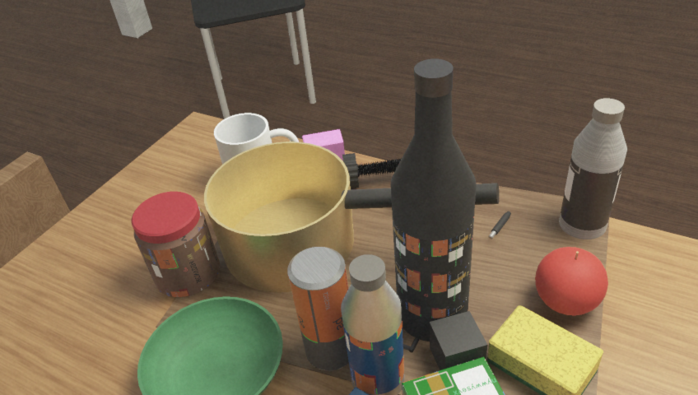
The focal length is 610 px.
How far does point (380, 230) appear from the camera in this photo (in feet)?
2.530

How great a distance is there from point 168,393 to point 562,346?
389 mm

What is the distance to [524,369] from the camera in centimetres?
57.7

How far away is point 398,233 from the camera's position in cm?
56.1

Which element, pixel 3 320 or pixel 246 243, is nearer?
pixel 246 243

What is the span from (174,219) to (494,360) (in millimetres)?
366

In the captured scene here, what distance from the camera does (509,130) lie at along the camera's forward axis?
2405mm

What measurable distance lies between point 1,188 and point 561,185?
1.863 meters

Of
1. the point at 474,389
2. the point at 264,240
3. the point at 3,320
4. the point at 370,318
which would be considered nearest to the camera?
the point at 370,318

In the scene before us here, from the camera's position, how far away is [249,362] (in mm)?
634

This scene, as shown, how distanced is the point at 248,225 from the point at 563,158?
1.728 m

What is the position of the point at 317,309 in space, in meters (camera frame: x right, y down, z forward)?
(-0.029, 0.101, 0.553)

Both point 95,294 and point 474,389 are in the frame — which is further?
point 95,294

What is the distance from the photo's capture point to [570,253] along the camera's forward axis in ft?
2.057

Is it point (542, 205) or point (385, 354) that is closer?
point (385, 354)

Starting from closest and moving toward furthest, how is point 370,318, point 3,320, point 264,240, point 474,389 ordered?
point 370,318 → point 474,389 → point 264,240 → point 3,320

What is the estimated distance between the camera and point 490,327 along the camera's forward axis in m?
0.646

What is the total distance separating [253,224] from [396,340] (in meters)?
0.318

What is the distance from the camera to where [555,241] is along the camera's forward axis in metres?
0.731

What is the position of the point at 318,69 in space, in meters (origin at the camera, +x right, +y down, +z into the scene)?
(-0.148, -0.612, 2.909)

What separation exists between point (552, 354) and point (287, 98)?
2288mm

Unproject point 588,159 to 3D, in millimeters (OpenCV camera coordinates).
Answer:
(259, -41, 659)

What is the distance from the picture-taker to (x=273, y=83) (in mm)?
2845
